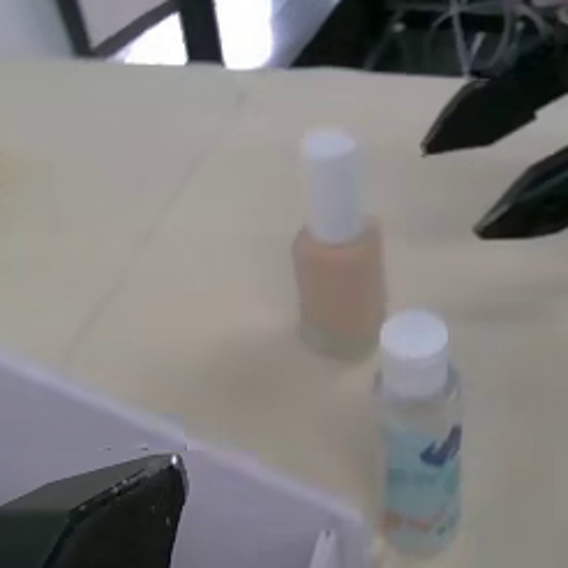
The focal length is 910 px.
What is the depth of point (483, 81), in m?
0.41
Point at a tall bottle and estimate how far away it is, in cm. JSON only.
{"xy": [419, 391], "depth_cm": 30.2}
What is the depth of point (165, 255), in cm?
51.0
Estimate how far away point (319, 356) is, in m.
0.44
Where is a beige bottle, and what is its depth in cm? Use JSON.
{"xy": [338, 250], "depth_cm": 40.0}
